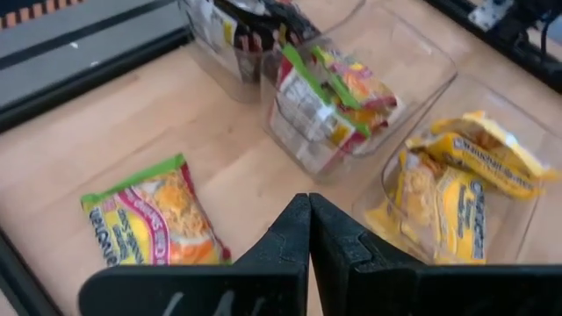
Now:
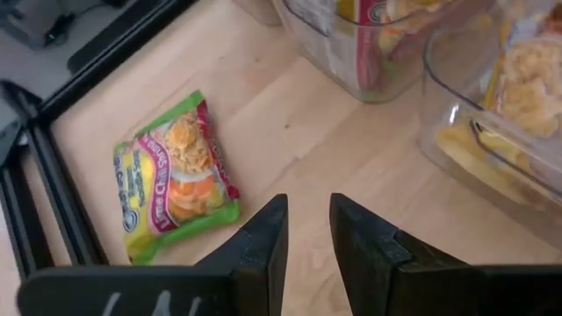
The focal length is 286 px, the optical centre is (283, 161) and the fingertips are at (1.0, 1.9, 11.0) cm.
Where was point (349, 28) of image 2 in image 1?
[332, 146]
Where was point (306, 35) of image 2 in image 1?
[284, 129]
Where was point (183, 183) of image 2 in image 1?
[184, 246]
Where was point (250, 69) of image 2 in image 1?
[223, 138]
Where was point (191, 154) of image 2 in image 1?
[188, 219]
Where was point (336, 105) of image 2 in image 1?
[298, 181]
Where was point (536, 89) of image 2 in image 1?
[421, 199]
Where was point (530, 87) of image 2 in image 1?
[418, 198]
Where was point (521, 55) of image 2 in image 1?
[413, 177]
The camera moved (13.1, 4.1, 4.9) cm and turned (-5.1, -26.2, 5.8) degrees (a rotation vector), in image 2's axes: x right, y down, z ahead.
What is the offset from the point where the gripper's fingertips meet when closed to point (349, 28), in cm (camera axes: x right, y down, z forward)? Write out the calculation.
In image 1: (332, 146)
Lens distortion: small
Without the rotation = (332, 146) rotated by (5.1, 26.2, -5.8) degrees = (488, 100)
Disparity in x = 488 - 349 = 139 px
Pixels from centre = 488 - 283 = 205 px
Depth = (focal length * move right - pixels from centre * move ahead) / disparity = (286 * 13.1 - 205 * 4.9) / 139 = (3746.6 - 1004.5) / 139 = 2742.1 / 139 = 19.7 cm
Right of the camera = (x - centre x) * depth / focal length = (349 - 283) * 19.7 / 286 = 4.5 cm
Down from the camera = (y - centre y) * depth / focal length = (28 - 161) * 19.7 / 286 = -9.2 cm
From the fingertips = (right, down, depth) - fingertips = (4.5, -9.2, 19.7) - (1.0, 1.9, 11.0) = (3.5, -11.1, 8.7) cm
Between the fingers? no
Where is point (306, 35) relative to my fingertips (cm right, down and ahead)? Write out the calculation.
In image 1: (284, 129)
Lens distortion: small
Without the rotation = (284, 129) rotated by (5.1, 26.2, -5.8) degrees = (421, 90)
Disparity in x = 421 - 306 = 115 px
Pixels from centre = 421 - 283 = 138 px
Depth = (focal length * move right - pixels from centre * move ahead) / disparity = (286 * 13.1 - 138 * 4.9) / 115 = (3746.6 - 676.2) / 115 = 3070.4 / 115 = 26.7 cm
Right of the camera = (x - centre x) * depth / focal length = (306 - 283) * 26.7 / 286 = 2.1 cm
Down from the camera = (y - centre y) * depth / focal length = (35 - 161) * 26.7 / 286 = -11.8 cm
From the fingertips = (right, down, depth) - fingertips = (2.1, -11.8, 26.7) - (1.0, 1.9, 11.0) = (1.1, -13.7, 15.7) cm
Between the fingers? no
